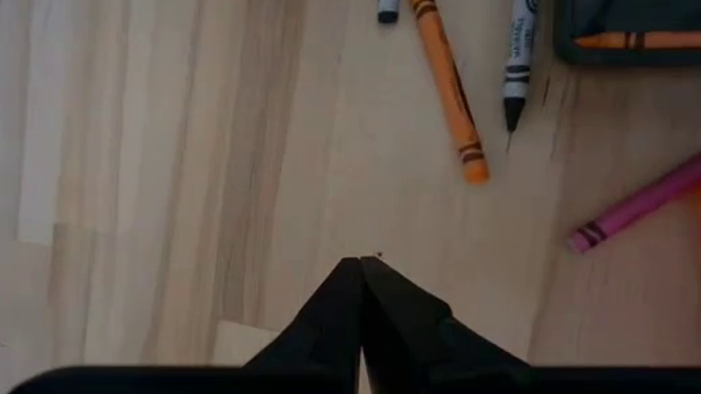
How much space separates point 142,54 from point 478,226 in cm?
17.1

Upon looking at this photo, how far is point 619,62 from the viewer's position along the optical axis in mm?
164

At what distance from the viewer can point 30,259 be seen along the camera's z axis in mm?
216

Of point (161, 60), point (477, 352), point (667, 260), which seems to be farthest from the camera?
point (161, 60)

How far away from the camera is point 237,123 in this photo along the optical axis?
196 millimetres

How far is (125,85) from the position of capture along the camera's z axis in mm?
205

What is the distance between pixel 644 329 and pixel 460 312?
0.068m

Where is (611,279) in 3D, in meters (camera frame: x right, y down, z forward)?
(0.100, 0.032, 0.172)

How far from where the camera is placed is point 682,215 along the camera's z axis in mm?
168

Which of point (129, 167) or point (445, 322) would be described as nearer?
point (445, 322)

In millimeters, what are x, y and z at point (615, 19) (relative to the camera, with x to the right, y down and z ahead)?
(98, -66, 168)

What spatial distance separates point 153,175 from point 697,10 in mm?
229

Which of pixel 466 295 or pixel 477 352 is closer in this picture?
pixel 477 352

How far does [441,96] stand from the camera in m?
0.178

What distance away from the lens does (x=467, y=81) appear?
7.05 inches

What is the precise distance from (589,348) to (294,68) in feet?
0.544

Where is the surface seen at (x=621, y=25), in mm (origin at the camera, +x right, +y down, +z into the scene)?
(101, -64, 168)

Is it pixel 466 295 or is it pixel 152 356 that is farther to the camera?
pixel 152 356

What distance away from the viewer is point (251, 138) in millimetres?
195

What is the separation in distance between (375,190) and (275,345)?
0.418ft

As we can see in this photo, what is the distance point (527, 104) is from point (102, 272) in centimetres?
20.8

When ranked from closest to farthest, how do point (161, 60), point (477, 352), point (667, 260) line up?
point (477, 352) < point (667, 260) < point (161, 60)

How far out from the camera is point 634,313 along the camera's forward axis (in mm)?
171
